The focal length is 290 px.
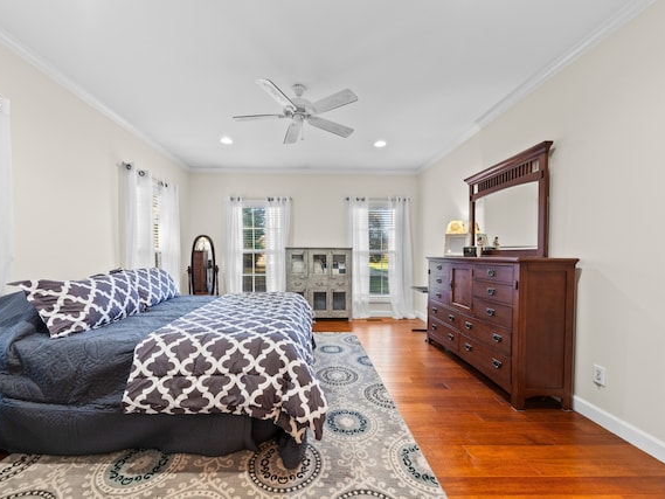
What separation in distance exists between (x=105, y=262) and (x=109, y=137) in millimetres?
1288

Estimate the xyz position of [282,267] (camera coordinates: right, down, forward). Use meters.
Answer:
(-0.86, 0.30, 5.05)

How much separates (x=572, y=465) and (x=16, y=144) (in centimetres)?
405

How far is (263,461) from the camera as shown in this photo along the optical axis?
1.59 metres

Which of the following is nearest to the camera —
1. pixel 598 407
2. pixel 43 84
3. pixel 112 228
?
pixel 598 407

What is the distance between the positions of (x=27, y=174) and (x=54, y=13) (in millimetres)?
1118

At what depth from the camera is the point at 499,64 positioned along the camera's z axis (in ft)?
7.26

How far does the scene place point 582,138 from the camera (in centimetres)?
202

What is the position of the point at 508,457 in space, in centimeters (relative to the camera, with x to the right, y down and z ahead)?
(98, 116, 160)

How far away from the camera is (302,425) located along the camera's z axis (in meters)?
1.48

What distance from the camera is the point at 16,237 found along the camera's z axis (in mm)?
2131

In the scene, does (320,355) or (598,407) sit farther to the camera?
(320,355)

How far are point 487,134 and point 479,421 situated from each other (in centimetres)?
276

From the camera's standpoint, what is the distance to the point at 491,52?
2.06m

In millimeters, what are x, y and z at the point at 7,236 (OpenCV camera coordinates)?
(-2134, -83, 1976)

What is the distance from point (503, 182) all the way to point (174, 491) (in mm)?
3321

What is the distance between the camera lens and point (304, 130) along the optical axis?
3.48 m

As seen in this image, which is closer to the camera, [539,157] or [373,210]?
[539,157]

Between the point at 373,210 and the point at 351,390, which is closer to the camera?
the point at 351,390

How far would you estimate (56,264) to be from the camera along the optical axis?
2450 millimetres

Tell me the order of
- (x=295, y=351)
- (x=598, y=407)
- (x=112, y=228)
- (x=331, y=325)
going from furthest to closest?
(x=331, y=325)
(x=112, y=228)
(x=598, y=407)
(x=295, y=351)

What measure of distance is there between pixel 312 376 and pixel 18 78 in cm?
290

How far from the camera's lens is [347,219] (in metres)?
5.15
